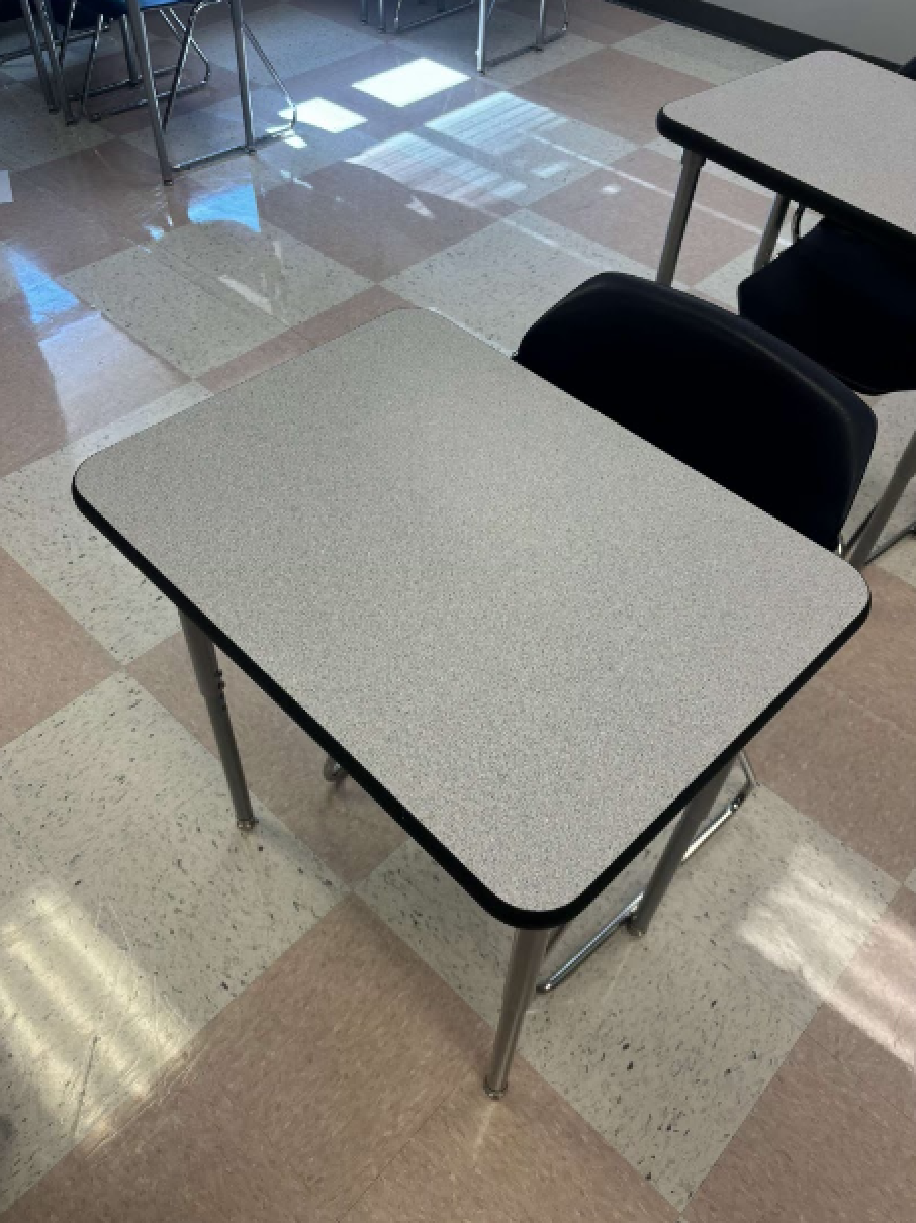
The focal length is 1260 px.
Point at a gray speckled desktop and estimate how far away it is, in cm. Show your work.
Pixel: (476, 597)
Endpoints: (142, 433), (749, 724)
Size in the image = √((749 - 142)² + (724 - 433)²) = 673 px
Actual size ≈ 59.8 cm
Depth = focal length × actual size / size in the image = 1260 × 59.8 / 673 = 112.0 cm
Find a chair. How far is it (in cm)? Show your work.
Pixel: (710, 431)
Endpoints: (644, 928), (704, 304)
Size in the image = √((704 - 644)² + (928 - 304)²) = 627 px
Actual size ≈ 64.8 cm
Depth = focal length × actual size / size in the image = 1260 × 64.8 / 627 = 130.2 cm
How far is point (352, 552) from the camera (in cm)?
113.9
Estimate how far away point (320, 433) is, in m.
1.247
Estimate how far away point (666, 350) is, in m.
1.310
